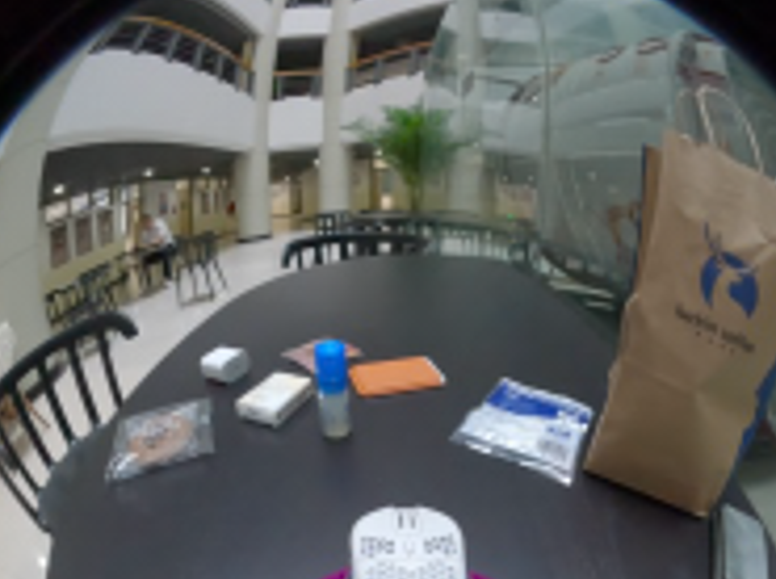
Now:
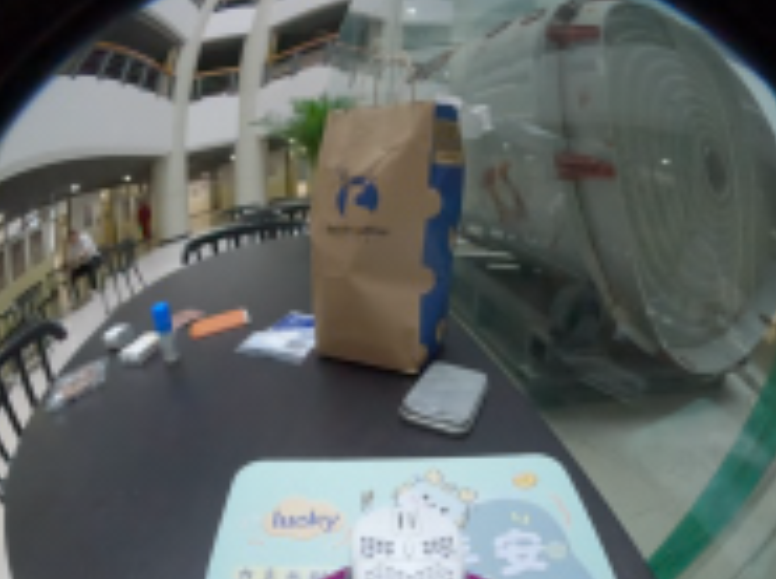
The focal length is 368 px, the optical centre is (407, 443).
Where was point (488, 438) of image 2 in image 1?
out of view
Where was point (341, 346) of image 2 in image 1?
[634, 471]
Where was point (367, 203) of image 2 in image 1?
[742, 300]
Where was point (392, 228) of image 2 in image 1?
[757, 345]
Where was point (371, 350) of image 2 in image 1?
[671, 484]
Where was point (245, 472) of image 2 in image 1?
out of view
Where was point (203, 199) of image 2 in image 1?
[283, 202]
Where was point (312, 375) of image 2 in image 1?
[599, 512]
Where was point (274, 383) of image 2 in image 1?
[553, 524]
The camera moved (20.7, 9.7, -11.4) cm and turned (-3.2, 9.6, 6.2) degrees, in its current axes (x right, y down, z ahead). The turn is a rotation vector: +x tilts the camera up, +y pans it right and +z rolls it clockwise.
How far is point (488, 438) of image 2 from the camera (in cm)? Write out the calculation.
Match in image 1: out of view, so can't triangulate
Estimated depth: about 31.5 cm
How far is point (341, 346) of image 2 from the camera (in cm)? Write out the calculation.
Match in image 1: (634, 471)
Lens distortion: too large to triangulate
Estimated depth: about 39.1 cm
